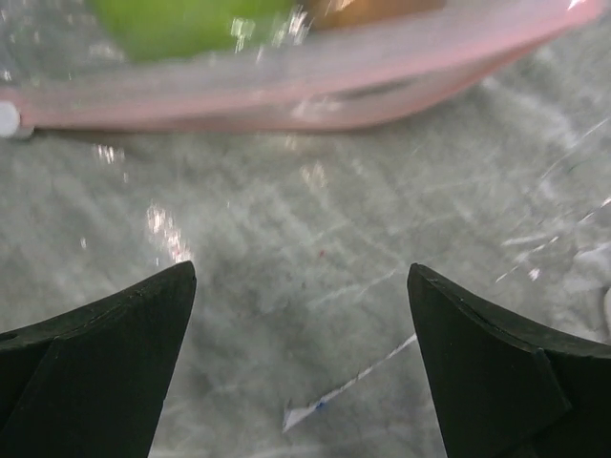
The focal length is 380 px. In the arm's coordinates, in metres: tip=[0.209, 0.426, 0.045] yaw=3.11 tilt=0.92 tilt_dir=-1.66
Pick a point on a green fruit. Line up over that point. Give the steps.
Green fruit: at (154, 29)
Where the gripper would land: (298, 268)
Gap right in the image ~ -0.066 m
Gap up in the image ~ 0.109 m
Image right, in the arm's axes = (cos(yaw), sin(yaw)) = (cos(3.11), sin(3.11)) = (-1.000, 0.032)
Image up, in the arm's axes = (-sin(yaw), cos(yaw)) = (-0.032, -1.000)
Move = gap right * image right + gap up * image up = -0.066 * (-1.000, 0.032) + 0.109 * (-0.032, -1.000) = (0.063, -0.111) m
Target = tip + move = (0.209, 0.426) + (0.063, -0.111) = (0.272, 0.315) m
Distance to move = sqrt(0.063**2 + (-0.111)**2) = 0.128 m
Lined up already (within 0.02 m)? 0.128 >= 0.02, so no
